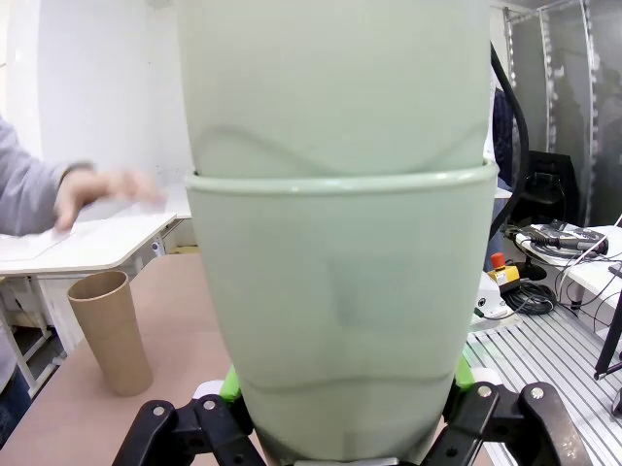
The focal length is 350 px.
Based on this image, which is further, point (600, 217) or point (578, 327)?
point (600, 217)

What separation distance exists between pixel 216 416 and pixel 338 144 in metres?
0.080

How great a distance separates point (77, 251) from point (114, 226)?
0.304m

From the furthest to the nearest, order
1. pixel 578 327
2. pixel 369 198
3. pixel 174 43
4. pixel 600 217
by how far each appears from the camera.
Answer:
pixel 174 43 → pixel 600 217 → pixel 578 327 → pixel 369 198

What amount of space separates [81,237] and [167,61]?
2389mm

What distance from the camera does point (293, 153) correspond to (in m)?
0.061

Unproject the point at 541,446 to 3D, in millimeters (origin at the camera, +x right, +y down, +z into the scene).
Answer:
(61, 55, 67)

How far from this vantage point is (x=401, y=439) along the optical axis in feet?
0.293

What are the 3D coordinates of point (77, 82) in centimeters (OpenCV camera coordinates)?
(-144.9, -97.6, 167.4)

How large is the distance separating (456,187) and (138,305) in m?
0.732

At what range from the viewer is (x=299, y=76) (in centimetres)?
5.6

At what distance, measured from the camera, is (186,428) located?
86mm

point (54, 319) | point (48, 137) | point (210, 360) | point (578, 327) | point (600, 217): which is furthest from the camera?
point (600, 217)

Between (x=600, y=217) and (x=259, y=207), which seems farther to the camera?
(x=600, y=217)

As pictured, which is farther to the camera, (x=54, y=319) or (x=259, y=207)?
(x=54, y=319)

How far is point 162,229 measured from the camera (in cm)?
132.2

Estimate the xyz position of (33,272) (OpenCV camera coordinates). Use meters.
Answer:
(-0.946, 0.110, 0.927)

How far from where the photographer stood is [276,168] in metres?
0.063

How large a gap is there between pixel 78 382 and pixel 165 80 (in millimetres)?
3212

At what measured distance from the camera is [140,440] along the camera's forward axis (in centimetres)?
7.5

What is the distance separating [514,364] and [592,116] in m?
2.828

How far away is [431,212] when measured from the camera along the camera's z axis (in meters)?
0.062

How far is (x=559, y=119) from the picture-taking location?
103.43 inches
